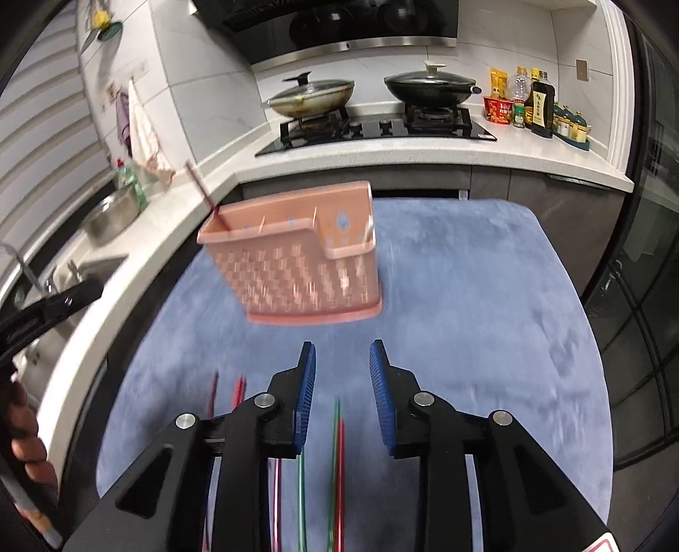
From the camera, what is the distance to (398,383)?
0.089 metres

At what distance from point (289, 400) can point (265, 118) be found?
1.373 m

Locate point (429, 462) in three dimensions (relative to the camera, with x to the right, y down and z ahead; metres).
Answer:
(0.022, 0.044, 0.052)

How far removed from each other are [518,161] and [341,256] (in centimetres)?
61.4

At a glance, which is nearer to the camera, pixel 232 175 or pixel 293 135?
pixel 232 175

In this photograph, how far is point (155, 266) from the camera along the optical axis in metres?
0.452

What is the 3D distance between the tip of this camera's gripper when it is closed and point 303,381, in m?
0.041

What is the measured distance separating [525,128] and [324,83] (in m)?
0.802

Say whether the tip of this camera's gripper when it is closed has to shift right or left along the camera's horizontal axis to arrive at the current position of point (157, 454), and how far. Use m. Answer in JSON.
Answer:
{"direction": "left", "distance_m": 0.053}

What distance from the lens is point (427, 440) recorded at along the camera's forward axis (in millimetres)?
61

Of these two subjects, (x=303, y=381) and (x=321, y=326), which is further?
(x=321, y=326)

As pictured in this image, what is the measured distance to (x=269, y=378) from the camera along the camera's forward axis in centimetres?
28.9

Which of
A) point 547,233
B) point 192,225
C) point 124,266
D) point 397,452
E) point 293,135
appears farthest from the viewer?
point 293,135

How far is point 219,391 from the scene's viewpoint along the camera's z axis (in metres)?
0.284

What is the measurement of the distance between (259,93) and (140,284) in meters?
1.090

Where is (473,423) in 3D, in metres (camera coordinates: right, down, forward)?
(0.043, 0.045, 0.069)

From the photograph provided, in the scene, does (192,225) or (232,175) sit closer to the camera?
(192,225)

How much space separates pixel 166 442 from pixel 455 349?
0.283 metres

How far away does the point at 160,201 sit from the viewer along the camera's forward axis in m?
0.704

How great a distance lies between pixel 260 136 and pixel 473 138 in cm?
90.2

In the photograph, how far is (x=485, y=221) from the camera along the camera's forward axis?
413 mm

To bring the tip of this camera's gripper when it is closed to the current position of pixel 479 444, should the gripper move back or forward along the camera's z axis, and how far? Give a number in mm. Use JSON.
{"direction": "back", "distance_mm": 67}

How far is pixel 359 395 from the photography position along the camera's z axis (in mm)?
258

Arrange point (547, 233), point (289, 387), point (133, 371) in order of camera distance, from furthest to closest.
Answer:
point (547, 233) → point (133, 371) → point (289, 387)

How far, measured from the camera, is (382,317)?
320mm

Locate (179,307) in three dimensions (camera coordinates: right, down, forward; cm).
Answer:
(-28.9, 3.9, 40.5)

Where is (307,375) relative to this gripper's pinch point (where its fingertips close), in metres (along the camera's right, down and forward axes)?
(-0.014, -0.002, -0.033)
